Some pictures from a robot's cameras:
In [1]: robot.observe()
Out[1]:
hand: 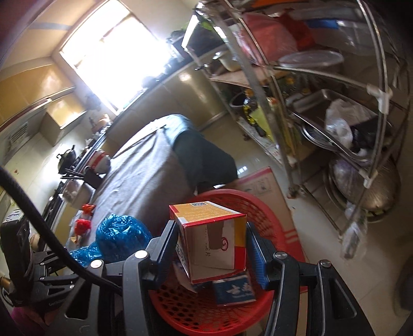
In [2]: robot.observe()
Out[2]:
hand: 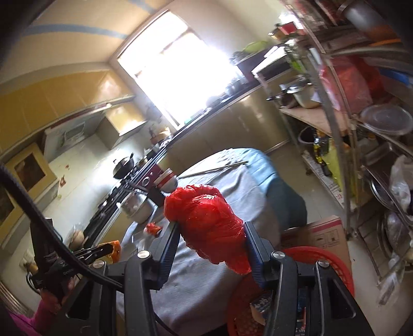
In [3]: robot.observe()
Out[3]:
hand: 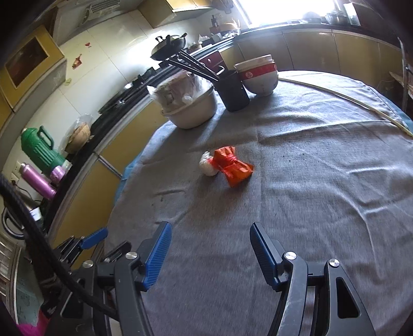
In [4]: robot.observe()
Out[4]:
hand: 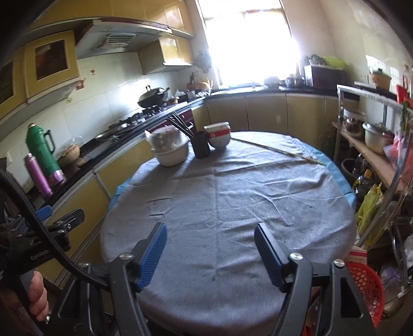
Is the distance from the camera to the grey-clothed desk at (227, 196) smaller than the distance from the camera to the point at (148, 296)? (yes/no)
No
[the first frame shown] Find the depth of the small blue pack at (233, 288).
0.235m
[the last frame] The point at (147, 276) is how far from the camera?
0.073m
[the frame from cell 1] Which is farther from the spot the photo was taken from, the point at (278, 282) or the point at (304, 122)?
The point at (304, 122)
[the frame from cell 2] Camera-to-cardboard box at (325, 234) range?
0.342m
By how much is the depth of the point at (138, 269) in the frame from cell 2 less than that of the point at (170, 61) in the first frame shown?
1.386m
